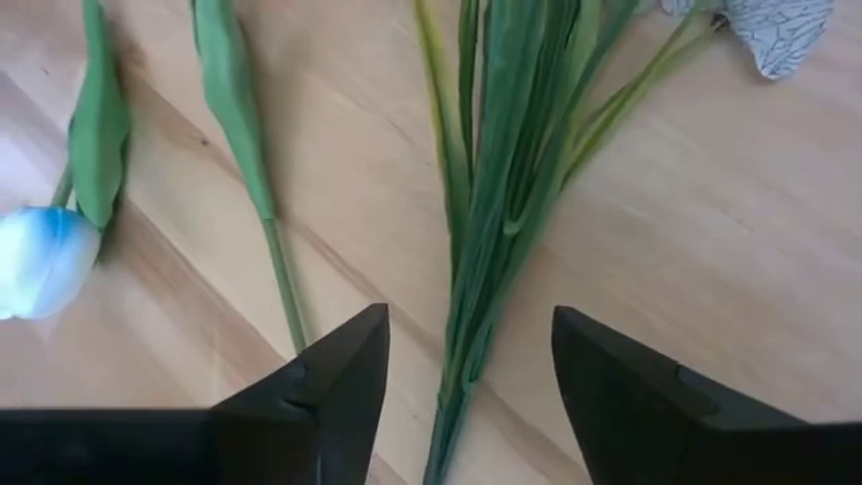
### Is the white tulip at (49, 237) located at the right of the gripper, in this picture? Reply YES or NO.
NO

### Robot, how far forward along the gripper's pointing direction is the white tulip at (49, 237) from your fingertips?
Roughly 60 millimetres

